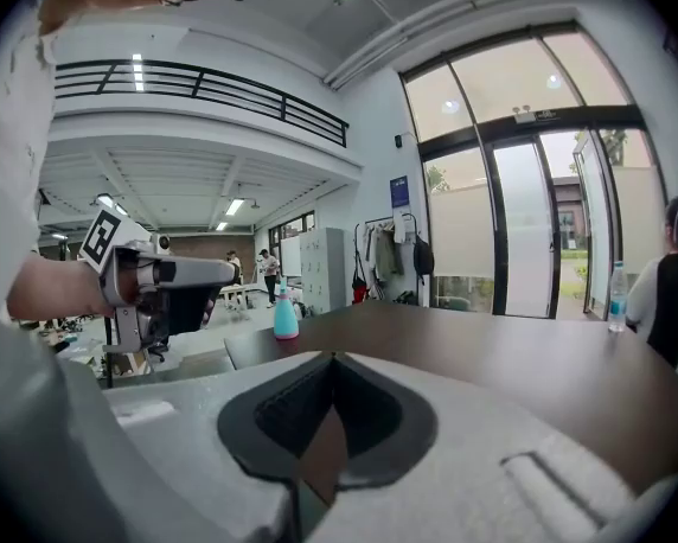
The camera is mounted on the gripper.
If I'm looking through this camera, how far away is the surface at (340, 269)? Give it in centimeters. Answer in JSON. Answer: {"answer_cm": 332.6}
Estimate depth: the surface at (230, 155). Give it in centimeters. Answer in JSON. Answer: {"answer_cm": 206.6}
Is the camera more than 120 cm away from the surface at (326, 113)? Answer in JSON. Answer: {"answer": true}
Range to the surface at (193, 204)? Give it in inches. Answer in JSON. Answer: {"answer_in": 133.0}
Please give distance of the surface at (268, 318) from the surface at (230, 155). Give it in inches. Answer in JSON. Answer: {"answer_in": 128.0}
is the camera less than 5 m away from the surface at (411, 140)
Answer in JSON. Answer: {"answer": true}
